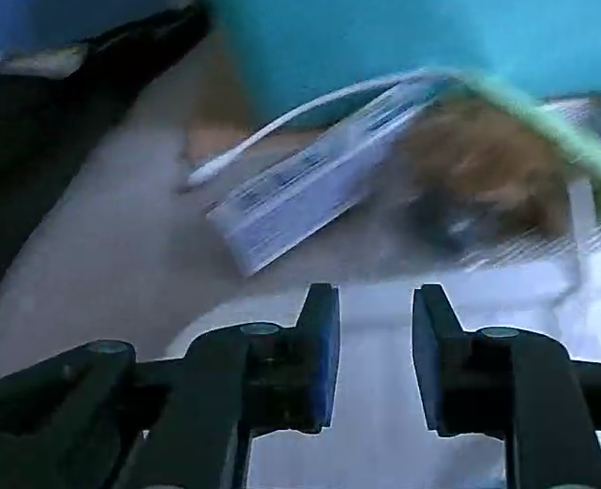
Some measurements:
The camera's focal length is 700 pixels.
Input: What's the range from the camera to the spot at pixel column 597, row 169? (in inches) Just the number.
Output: 9.8
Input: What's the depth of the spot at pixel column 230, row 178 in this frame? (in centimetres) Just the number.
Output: 33.8
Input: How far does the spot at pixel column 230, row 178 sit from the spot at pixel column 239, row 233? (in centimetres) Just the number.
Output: 6.9
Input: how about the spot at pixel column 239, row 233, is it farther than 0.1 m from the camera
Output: Yes.
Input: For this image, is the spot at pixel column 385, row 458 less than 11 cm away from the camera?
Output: No.
